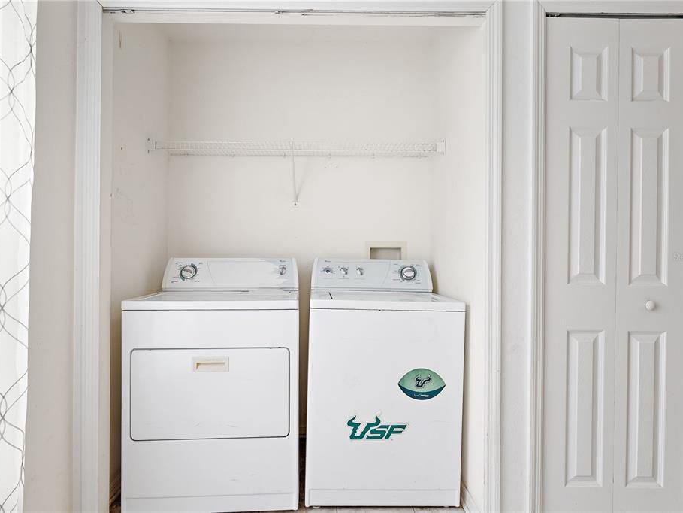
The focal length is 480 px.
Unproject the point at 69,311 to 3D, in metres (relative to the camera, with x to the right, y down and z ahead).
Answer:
(-0.95, 0.19, 1.65)

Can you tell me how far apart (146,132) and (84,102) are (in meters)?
0.53

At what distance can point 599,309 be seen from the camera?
1720mm

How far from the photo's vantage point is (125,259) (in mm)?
1992

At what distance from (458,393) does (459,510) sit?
0.48 m

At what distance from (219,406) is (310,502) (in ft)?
1.77

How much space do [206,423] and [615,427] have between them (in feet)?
4.92

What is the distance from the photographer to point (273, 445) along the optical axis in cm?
184

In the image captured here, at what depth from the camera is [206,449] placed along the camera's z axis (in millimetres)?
1811

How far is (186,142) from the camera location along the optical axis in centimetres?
238

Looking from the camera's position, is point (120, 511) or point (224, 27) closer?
point (120, 511)

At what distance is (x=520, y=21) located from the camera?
1711 millimetres

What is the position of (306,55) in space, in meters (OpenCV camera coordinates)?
(-0.19, -1.08, 2.56)

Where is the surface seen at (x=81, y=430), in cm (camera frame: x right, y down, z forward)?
(-93, 62, 168)

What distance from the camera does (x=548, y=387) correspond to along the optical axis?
173cm

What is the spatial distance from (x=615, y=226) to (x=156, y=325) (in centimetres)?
172

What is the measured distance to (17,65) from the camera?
1249mm

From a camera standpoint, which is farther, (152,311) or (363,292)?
(363,292)

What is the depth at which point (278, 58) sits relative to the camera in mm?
2554

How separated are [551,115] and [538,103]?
0.22 feet

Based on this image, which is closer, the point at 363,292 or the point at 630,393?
the point at 630,393
